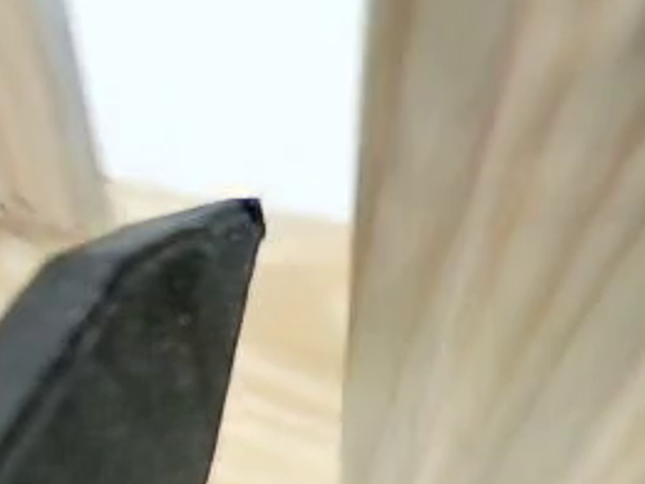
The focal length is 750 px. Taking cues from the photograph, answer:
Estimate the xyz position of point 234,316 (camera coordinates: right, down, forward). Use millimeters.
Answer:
(-10, 9, 94)

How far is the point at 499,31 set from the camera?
0.059 meters

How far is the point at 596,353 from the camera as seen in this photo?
0.253 feet

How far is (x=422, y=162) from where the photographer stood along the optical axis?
0.237ft

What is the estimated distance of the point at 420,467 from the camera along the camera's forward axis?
108mm

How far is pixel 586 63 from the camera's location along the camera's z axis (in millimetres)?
57

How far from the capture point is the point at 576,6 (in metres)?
0.055

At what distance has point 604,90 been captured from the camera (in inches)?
2.29

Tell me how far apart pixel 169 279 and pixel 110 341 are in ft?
0.038

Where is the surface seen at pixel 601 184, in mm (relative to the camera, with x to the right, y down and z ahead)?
(25, -5, 63)

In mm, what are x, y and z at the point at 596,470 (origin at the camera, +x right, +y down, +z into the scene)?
(34, 29, 92)

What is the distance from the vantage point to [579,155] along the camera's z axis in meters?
0.063

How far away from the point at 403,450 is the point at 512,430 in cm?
2.1

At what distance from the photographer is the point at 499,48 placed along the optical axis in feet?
0.198
